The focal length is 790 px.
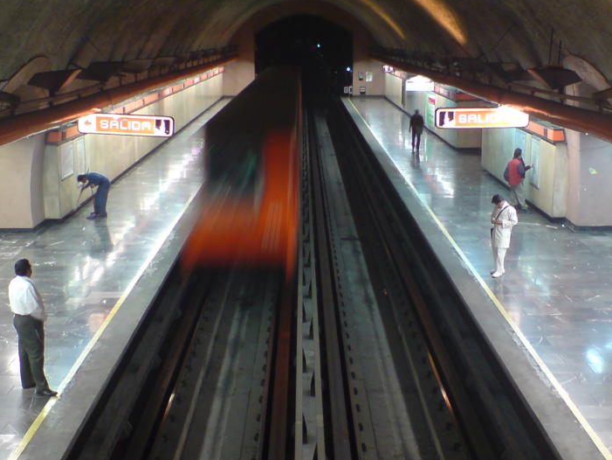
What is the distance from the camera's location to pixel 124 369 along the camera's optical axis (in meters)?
7.78

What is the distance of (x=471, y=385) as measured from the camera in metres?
7.57

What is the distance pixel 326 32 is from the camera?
161 feet

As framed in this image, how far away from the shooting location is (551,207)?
14.0 metres

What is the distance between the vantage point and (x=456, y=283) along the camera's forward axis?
33.8 ft

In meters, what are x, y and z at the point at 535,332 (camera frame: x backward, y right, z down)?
(-8.72, 2.53, 1.13)

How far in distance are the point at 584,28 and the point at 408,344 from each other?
156 inches

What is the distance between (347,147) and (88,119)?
13.8 m

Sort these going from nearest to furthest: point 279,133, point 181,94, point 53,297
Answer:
point 53,297, point 279,133, point 181,94

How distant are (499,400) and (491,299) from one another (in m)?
2.73

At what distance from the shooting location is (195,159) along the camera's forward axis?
20.9 m

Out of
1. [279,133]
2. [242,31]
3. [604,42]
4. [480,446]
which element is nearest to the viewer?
[480,446]

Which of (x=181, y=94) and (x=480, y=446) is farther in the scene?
(x=181, y=94)

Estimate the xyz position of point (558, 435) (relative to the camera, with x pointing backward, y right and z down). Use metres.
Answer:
(-6.43, 2.04, 1.66)

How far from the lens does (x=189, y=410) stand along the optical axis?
725 centimetres

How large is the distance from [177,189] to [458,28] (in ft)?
21.7

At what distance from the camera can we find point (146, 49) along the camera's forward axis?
15.6m

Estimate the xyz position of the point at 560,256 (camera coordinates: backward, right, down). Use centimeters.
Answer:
(-1177, 378, 40)

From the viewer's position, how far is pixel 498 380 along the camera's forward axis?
300 inches

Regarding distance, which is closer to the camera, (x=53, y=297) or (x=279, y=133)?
(x=53, y=297)

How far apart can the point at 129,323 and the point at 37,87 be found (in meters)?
3.97

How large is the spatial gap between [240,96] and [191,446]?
14086 mm

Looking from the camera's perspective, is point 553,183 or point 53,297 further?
point 553,183
